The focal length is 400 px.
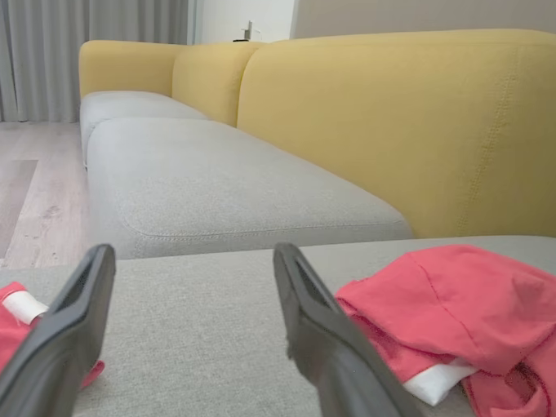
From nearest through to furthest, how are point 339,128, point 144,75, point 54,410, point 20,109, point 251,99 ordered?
point 54,410
point 339,128
point 251,99
point 144,75
point 20,109

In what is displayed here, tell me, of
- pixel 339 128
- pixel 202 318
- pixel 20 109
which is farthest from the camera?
pixel 20 109

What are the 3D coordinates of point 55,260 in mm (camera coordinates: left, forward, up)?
(649, 1068, -153)

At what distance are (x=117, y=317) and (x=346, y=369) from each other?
28.0cm

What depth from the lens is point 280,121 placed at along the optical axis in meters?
1.360

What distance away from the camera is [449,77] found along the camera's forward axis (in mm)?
808

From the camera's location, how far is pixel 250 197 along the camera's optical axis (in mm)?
719

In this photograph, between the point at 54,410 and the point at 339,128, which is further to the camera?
the point at 339,128

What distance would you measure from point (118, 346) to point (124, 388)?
0.142 feet

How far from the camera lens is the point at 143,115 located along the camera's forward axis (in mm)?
1559

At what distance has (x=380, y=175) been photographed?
945 mm

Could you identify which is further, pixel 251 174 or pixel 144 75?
pixel 144 75

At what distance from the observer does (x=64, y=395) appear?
62mm

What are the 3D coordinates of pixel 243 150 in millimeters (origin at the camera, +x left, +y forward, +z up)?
(91, 1051, 151)

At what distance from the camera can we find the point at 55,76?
121.85 inches

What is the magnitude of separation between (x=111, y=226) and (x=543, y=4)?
1.019m

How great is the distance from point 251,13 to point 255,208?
6.297 feet

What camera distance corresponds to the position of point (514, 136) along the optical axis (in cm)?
75.2

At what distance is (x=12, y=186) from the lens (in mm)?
1590

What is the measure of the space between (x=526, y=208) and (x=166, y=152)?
72.9 centimetres

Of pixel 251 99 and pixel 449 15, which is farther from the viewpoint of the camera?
pixel 251 99

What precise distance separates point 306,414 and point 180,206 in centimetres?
45.9

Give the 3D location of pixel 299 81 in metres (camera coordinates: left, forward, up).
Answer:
(-0.058, 1.262, 0.386)
